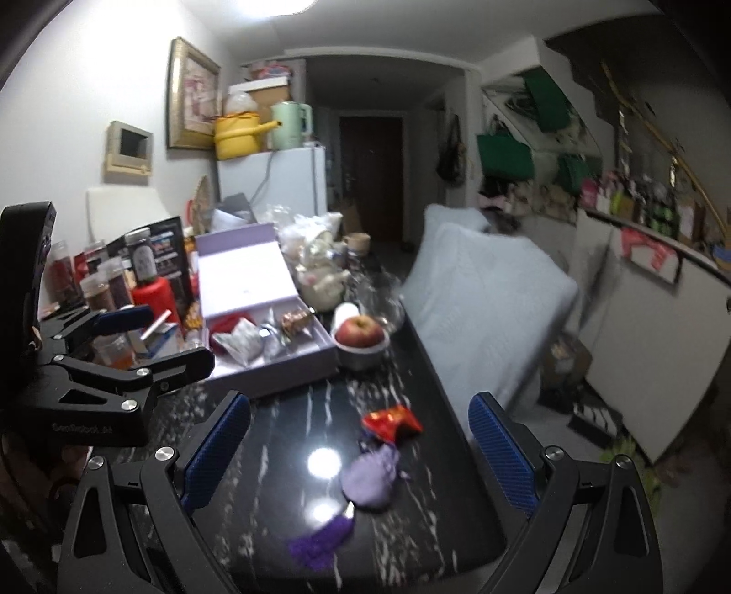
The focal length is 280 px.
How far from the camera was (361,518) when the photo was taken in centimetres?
24.8

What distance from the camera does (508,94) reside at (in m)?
1.475

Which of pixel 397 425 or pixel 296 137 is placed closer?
pixel 397 425

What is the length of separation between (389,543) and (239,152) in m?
1.383

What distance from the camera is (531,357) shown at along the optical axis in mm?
397

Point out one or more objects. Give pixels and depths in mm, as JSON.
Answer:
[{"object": "lilac pouch", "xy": [371, 475], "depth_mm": 268}, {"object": "black marble table", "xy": [283, 439], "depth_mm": 350}, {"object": "red bottle", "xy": [153, 293], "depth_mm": 470}, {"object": "red packet", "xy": [392, 421], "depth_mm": 339}, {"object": "open lavender box", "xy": [274, 338], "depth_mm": 476}, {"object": "apple", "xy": [361, 334], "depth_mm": 445}]

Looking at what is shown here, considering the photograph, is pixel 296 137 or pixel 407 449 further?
pixel 296 137

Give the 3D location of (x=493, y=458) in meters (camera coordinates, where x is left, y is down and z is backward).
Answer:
(-0.049, 0.054, -0.085)

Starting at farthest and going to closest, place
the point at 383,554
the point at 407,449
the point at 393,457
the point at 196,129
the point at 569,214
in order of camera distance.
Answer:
the point at 569,214 > the point at 196,129 > the point at 407,449 > the point at 393,457 > the point at 383,554

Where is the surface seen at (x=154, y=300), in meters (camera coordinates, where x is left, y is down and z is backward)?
(0.426, -0.024, -0.474)

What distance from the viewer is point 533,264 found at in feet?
1.527

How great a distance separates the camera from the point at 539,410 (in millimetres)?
1222

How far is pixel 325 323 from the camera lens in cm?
63.1

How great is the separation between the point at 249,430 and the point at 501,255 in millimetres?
588

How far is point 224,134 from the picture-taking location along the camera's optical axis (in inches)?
37.98

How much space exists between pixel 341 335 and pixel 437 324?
1.030ft

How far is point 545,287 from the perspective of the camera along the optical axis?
40.1cm

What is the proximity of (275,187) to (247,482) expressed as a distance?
1199 mm
